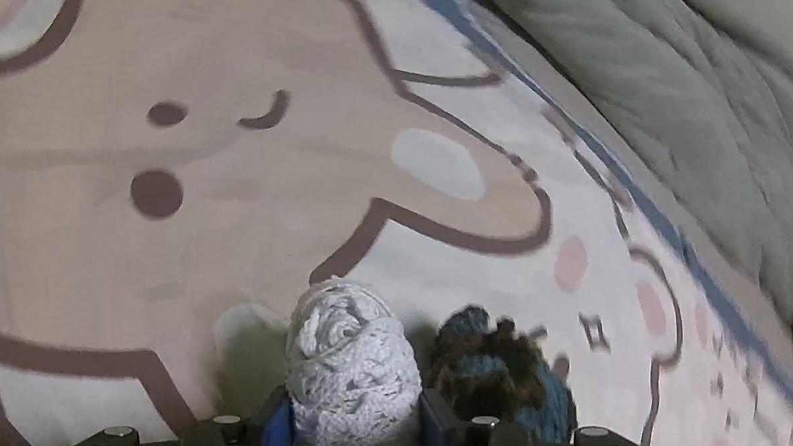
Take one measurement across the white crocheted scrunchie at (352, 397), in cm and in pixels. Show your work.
Real size ≈ 3.4 cm
Opposite edges: (293, 410), (418, 401)
Size in the image = √((418 − 293)² + (410 − 401)²) = 125 px
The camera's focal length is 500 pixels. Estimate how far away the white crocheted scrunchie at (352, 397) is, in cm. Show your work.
Depth = focal length × real size / size in the image = 500 × 3.4 / 125 = 13.6 cm
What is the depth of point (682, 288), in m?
0.40
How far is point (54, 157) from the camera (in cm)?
18.1
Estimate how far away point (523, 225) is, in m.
0.31
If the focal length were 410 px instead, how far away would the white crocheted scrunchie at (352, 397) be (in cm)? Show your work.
Depth = focal length × real size / size in the image = 410 × 3.4 / 125 = 11.2 cm
